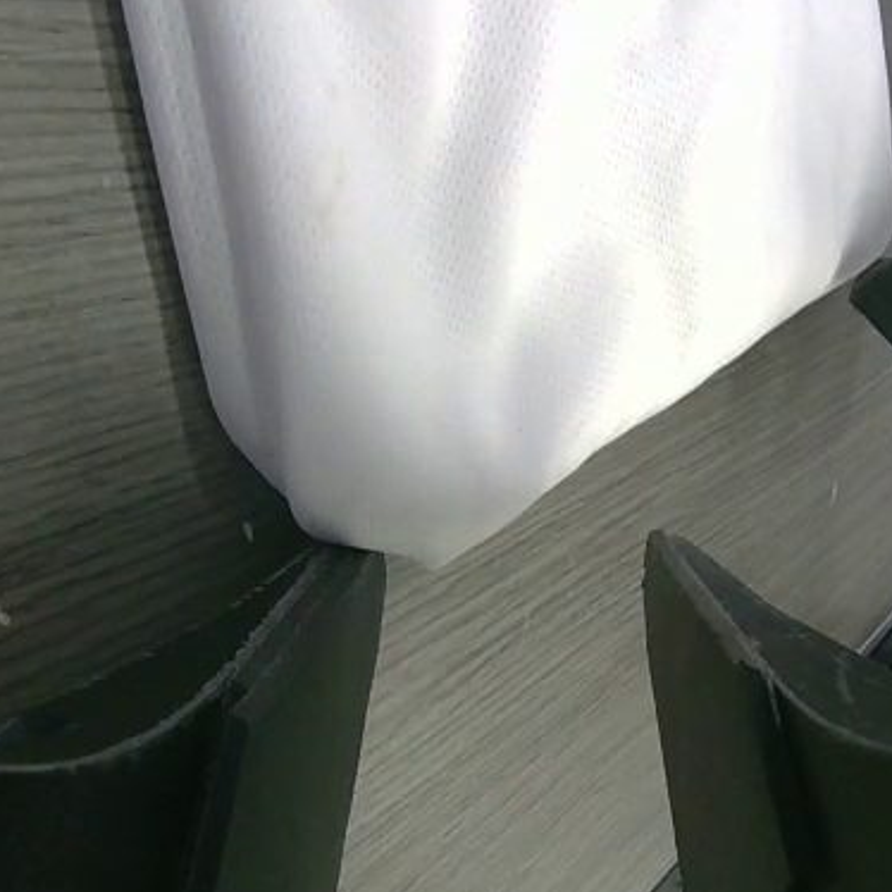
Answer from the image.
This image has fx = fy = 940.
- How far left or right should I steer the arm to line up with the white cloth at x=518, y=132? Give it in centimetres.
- 0.3 centimeters to the right
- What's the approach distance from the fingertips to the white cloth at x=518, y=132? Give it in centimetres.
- 3.4 centimeters
